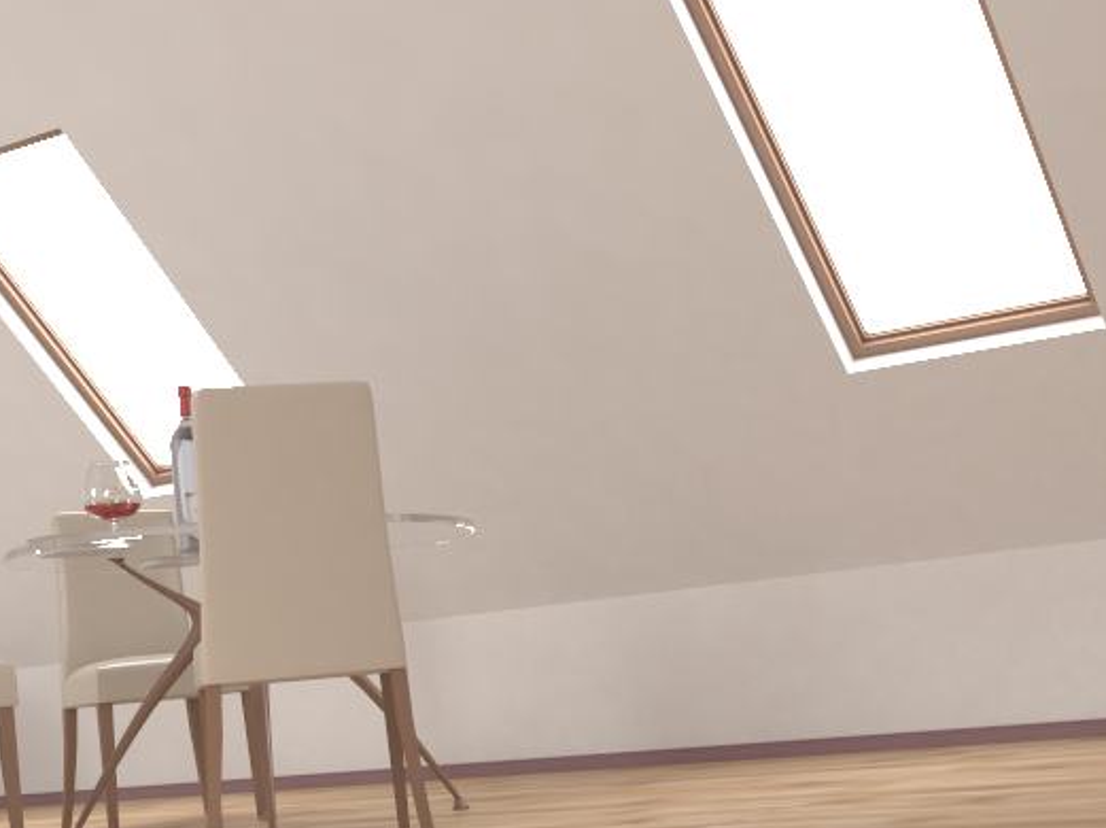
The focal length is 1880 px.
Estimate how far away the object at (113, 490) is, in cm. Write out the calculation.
Opposite edges: (116, 463), (116, 526)
Actual span ≈ 15.3 cm
Span in the image = 526 − 463 = 63 px
Distance = focal length × actual span / span in the image = 1880 × 15.3 / 63 = 456.6 cm
